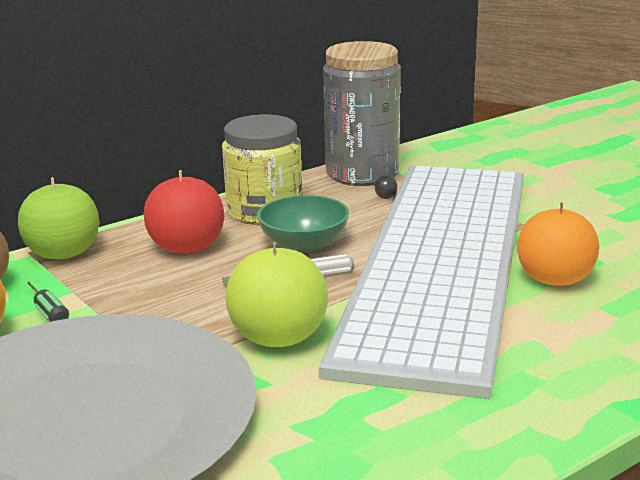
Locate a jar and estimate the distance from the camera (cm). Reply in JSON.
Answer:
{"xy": [361, 112], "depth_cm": 103.3}

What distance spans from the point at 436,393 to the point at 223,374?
159mm

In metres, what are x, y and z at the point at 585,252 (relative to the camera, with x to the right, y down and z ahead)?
(0.229, 0.011, 0.816)

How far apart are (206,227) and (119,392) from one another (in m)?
0.232

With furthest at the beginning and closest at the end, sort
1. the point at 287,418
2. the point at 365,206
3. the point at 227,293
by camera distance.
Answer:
the point at 365,206 → the point at 227,293 → the point at 287,418

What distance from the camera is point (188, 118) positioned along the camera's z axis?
1414 millimetres

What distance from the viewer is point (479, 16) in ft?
11.244

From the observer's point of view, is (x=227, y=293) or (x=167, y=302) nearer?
(x=227, y=293)

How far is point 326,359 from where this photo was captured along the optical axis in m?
0.724

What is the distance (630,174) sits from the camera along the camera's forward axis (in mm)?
1091

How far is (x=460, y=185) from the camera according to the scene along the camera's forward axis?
40.77 inches

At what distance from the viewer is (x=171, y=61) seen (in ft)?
4.482

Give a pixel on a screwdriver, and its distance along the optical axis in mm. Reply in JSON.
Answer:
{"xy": [49, 304], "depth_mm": 806}

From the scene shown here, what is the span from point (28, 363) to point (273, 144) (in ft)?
1.104

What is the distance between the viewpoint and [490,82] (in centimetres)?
350.4

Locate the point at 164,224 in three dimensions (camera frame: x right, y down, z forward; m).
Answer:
(-0.146, -0.015, 0.888)

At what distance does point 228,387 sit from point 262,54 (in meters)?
0.856

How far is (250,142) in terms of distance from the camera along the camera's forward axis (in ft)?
3.097

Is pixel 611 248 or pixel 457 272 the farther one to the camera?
pixel 611 248
